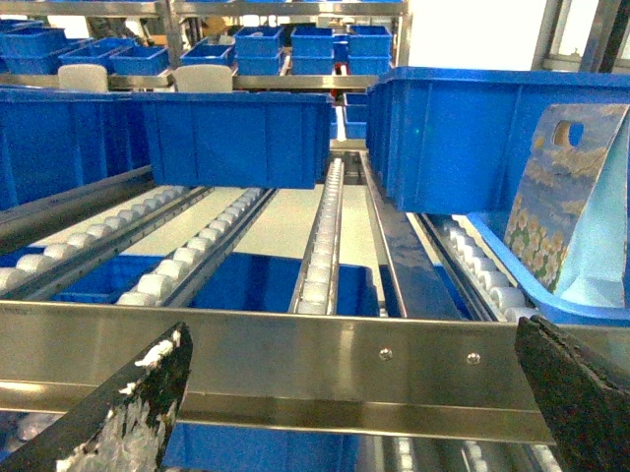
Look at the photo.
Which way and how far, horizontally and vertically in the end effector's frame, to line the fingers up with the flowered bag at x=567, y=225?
0.170 m right, then 0.066 m down
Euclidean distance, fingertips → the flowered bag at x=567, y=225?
Around 0.257 m
